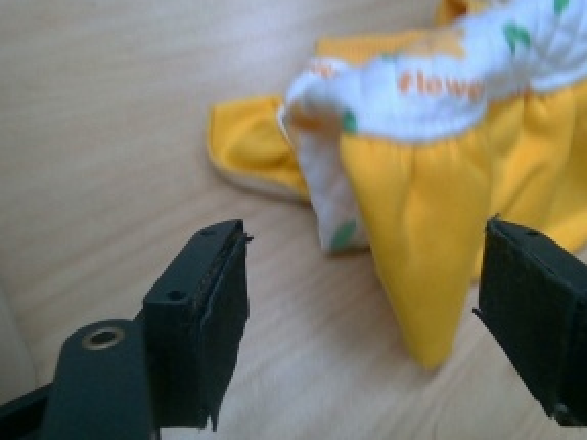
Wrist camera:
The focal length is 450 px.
range the surface at (318,224) to the surface at (230,66): 4.6 inches
range the surface at (168,393) to the surface at (252,152): 5.2 inches
range the surface at (334,291) to the surface at (11,74): 7.5 inches
the surface at (11,74) camera depth: 8.9 inches
